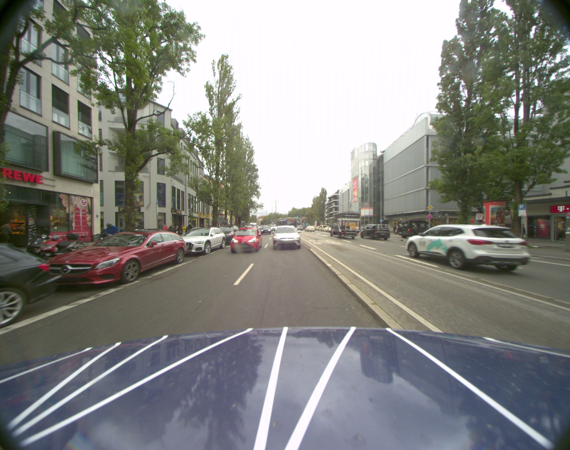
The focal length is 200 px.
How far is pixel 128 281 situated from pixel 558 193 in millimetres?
34016

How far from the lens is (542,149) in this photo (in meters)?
13.0

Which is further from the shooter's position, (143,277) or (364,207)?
(364,207)

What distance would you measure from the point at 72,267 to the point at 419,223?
33.5m

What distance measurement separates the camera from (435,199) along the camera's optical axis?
115ft

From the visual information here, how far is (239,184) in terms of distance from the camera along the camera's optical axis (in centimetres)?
3117

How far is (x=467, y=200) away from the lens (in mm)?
20439

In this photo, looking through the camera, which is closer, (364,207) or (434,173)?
(434,173)

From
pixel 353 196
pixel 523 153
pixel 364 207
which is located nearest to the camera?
pixel 523 153

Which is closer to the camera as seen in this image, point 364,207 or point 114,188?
point 114,188

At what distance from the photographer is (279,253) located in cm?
1164

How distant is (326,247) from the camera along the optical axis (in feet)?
45.1

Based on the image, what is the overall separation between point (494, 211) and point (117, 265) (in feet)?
85.7

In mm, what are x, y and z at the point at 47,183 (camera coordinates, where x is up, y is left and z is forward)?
(3052, 16626, 13927)

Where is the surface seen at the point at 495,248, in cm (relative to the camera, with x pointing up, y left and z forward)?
(-62, -623, 595)

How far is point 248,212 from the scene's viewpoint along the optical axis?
59706 millimetres

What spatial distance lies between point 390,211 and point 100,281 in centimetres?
5336

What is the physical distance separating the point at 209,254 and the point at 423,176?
129 ft

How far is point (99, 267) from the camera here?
5006 millimetres

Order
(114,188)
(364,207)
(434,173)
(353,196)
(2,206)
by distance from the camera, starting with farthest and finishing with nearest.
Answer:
(353,196)
(364,207)
(434,173)
(114,188)
(2,206)

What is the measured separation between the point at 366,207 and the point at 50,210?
53.7 m

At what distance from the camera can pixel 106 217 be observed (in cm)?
2722

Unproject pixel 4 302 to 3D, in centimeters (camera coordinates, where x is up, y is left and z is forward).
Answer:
(-119, 445, 316)
